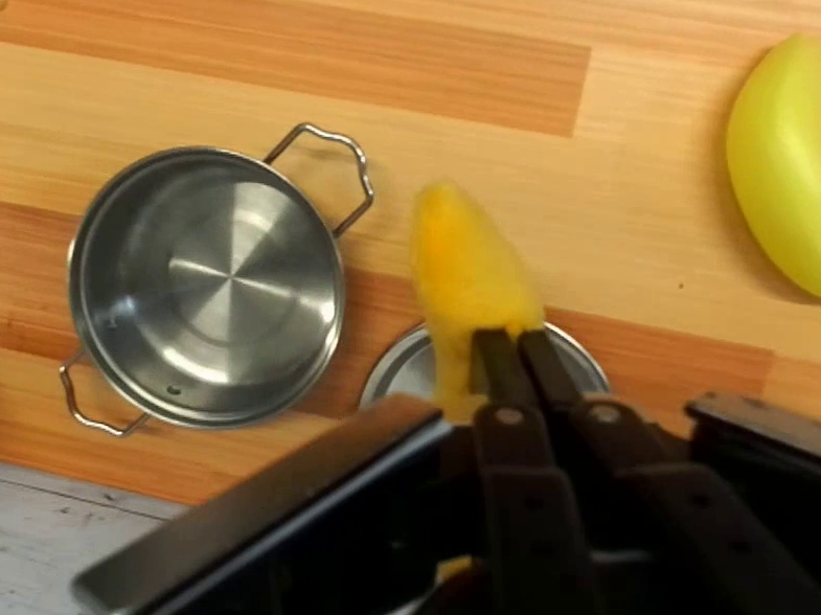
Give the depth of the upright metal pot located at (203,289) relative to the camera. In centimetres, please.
Looks like 29.9 centimetres.
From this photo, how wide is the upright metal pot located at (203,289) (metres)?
About 0.100 metres.
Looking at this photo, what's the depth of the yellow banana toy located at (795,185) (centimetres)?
The camera is 24.1 centimetres from the yellow banana toy located at (795,185).
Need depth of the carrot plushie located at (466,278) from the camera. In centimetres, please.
I'd say 17.9 centimetres.
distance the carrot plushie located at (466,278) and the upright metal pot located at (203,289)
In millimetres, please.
150 millimetres or so.
